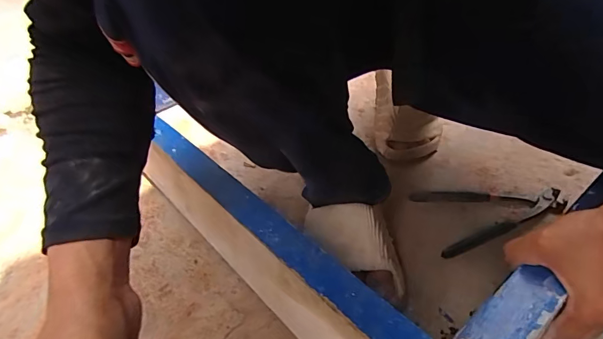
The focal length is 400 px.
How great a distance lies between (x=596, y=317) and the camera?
13.02 inches

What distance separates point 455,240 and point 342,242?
17.9cm

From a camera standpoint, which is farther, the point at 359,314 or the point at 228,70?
the point at 359,314

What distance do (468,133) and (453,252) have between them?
309 millimetres

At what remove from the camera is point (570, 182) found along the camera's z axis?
64.9cm

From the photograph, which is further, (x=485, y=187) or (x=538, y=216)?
(x=485, y=187)

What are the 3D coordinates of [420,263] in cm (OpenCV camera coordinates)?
(16.5, 13.0, 55.1)

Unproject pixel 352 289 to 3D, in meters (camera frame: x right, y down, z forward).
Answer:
(0.046, 0.110, 0.362)

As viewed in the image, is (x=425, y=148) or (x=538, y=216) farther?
(x=425, y=148)

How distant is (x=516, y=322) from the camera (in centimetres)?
32.6

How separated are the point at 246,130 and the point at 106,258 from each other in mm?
139

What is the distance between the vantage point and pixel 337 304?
13.87 inches

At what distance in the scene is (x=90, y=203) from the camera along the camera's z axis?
0.975 ft

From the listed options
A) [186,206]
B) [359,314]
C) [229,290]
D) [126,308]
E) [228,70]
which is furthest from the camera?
[186,206]

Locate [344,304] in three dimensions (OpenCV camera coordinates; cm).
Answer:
(3.9, 11.9, 35.2)

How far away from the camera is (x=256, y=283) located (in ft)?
1.663

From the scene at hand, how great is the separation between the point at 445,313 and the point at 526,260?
16.2 centimetres

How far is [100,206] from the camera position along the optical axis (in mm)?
301

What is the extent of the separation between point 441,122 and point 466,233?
0.258 m

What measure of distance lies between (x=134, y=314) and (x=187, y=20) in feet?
0.702

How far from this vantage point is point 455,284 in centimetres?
52.0

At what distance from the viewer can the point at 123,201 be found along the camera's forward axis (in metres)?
0.322

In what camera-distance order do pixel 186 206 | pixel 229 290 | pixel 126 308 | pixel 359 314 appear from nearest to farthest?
pixel 126 308, pixel 359 314, pixel 229 290, pixel 186 206
